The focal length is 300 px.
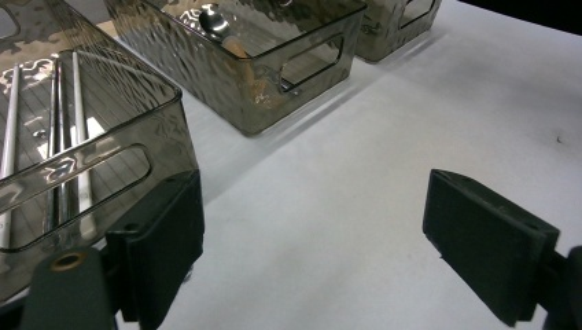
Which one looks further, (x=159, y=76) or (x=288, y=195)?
(x=288, y=195)

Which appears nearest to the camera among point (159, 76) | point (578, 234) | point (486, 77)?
point (159, 76)

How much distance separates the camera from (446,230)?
86 mm

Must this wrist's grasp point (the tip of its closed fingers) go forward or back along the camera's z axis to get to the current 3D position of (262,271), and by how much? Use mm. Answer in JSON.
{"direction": "forward", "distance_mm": 74}

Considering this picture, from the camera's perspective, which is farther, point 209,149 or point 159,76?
point 209,149

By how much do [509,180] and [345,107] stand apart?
154 millimetres

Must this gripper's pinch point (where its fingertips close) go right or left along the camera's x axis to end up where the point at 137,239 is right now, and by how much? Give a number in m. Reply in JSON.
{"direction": "left", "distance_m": 0.041}

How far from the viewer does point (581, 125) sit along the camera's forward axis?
0.296 m

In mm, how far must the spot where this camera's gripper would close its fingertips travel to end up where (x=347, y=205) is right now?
116

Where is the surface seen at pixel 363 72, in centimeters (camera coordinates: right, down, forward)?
(8.3, -10.7, 34.1)

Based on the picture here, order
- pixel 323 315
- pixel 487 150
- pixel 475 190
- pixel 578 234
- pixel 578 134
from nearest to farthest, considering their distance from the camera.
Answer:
pixel 475 190
pixel 323 315
pixel 578 234
pixel 487 150
pixel 578 134

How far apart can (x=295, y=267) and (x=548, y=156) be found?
252 mm

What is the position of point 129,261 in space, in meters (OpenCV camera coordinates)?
(-0.034, 0.020, 0.062)

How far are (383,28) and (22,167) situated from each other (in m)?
0.355

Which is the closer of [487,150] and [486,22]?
[487,150]

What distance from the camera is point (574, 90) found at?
0.337 metres

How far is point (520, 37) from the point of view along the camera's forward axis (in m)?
0.418

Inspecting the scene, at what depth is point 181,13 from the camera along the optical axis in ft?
1.355

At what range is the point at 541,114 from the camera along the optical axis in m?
0.304

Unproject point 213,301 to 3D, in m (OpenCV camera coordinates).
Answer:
(-0.045, 0.080, 0.174)

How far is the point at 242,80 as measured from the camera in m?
0.220

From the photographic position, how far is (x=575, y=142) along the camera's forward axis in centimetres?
27.9

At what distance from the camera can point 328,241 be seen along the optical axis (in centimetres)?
20.3

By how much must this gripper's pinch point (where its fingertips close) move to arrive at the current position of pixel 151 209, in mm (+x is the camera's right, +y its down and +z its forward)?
(-43, 3, -42)

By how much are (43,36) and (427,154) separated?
0.413 metres

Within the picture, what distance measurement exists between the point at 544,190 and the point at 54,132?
1.350 feet

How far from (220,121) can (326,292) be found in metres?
0.174
